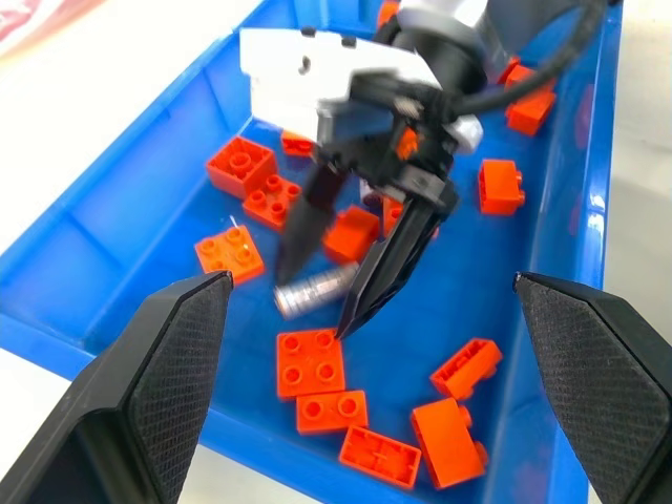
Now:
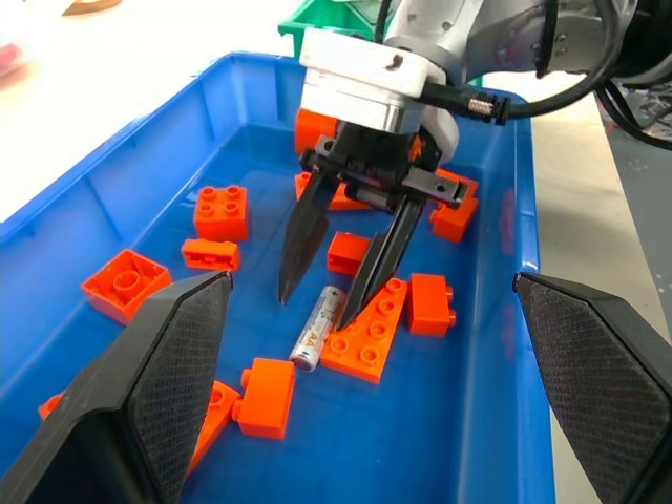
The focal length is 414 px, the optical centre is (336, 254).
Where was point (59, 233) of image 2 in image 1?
[184, 119]
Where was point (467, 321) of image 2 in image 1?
[535, 206]
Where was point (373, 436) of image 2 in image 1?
[444, 290]
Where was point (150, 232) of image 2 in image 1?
[249, 126]
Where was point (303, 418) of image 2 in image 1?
hidden
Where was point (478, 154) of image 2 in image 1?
hidden
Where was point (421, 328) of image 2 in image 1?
[491, 207]
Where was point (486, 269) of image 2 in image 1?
[558, 157]
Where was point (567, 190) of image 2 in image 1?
[655, 87]
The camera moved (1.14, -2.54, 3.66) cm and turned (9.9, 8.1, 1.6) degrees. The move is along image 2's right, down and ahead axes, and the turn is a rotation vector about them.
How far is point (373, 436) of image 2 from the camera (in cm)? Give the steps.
Match in image 1: (444, 290)
Lens distortion: small
Corrected for the turn = (444, 290) rotated by (-9.9, -8.1, -1.6) degrees = (387, 360)
Disparity in y = 360 − 436 = -76 px
Pixels from centre = 360 − 254 = 106 px
Depth = (focal length × move down − pixels from centre × move ahead) ÷ disparity = (414 × (-2.54) − 106 × 3.66) ÷ (-76) = (-1051.56 − 387.96) ÷ (-76) = -1439.52 ÷ (-76) = 18.9 cm
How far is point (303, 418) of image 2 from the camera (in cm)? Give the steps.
Match in image 1: hidden, so can't triangulate
Estimated depth ≈ 19.0 cm
